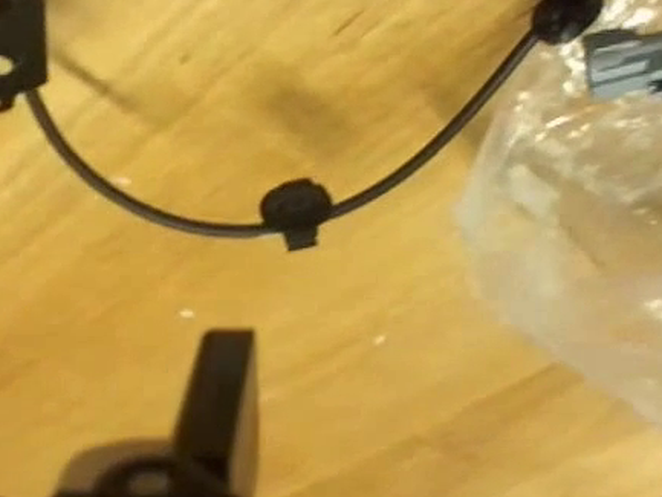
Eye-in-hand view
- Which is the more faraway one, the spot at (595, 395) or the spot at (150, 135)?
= spot at (595, 395)
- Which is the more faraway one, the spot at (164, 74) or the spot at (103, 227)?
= spot at (103, 227)
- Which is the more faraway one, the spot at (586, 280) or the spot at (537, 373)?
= spot at (537, 373)
